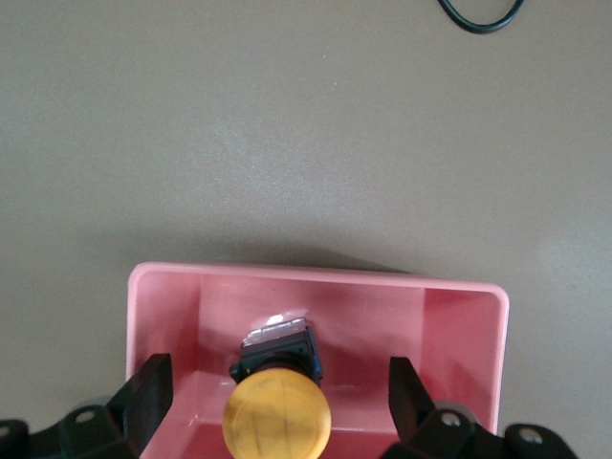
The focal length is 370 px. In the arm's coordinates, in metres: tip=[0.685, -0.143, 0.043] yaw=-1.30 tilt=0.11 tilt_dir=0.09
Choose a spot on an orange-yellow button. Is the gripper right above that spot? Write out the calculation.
Orange-yellow button: at (276, 415)
Where the gripper would land: (284, 365)
Gap right in the picture ≈ -0.001 m
Gap up in the picture ≈ -0.004 m
Picture right, in the arm's axes = (cos(yaw), sin(yaw)) = (cos(-1.30), sin(-1.30)) = (0.267, -0.964)
Picture up, in the arm's axes = (-sin(yaw), cos(yaw)) = (0.964, 0.267)
Move = gap right · picture right + gap up · picture up = -0.001 · (0.267, -0.964) + (-0.004) · (0.964, 0.267) = (-0.004, 0.000) m
New position = tip + move = (0.685, -0.143) + (-0.004, 0.000) = (0.681, -0.143) m
Distance to move = √((-0.004)² + 0.000²) = 0.004 m
Lined up (within 0.02 m)? 0.004 < 0.02, so yes
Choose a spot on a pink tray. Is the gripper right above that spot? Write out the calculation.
Pink tray: at (315, 279)
Where the gripper would land: (284, 365)
Gap right in the picture ≈ 0.013 m
Gap up in the picture ≈ 0.041 m
Picture right, in the arm's axes = (cos(yaw), sin(yaw)) = (cos(-1.30), sin(-1.30)) = (0.267, -0.964)
Picture up, in the arm's axes = (-sin(yaw), cos(yaw)) = (0.964, 0.267)
Move = gap right · picture right + gap up · picture up = 0.013 · (0.267, -0.964) + 0.041 · (0.964, 0.267) = (0.043, -0.002) m
New position = tip + move = (0.685, -0.143) + (0.043, -0.002) = (0.728, -0.145) m
Distance to move = √(0.043² + (-0.002)²) = 0.043 m
Lined up (within 0.02 m)? 0.043 ≥ 0.02, so no
